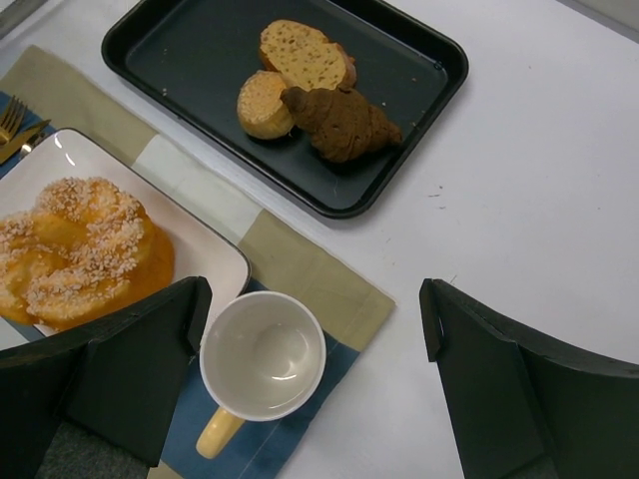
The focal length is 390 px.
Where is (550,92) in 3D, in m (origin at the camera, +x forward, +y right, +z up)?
(0.415, 0.238, 0.155)

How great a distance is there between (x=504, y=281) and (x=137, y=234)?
31.5 cm

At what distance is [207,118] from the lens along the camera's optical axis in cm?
40.8

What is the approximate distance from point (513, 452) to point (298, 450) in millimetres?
283

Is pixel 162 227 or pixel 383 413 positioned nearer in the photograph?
pixel 383 413

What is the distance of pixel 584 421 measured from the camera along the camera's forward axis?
0.057 meters

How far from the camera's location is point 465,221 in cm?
37.6

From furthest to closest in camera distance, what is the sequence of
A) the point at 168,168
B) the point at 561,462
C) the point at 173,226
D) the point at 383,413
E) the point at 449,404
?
the point at 168,168 > the point at 173,226 > the point at 383,413 > the point at 449,404 > the point at 561,462

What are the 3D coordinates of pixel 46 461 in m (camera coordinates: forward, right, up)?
(0.073, -0.053, -0.042)

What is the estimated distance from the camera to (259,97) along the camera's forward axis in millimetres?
372

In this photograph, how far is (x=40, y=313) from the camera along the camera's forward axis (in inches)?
10.45

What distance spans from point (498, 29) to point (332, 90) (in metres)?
0.227

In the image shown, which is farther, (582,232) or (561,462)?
(582,232)

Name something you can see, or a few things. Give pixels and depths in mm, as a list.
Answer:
- bread [76, 246]: 287 mm
- cup [262, 353]: 329 mm

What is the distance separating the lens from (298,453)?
32.1cm

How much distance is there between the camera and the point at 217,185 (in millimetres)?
376

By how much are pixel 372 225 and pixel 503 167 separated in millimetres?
147

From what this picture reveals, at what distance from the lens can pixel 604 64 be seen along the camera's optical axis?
0.425 metres
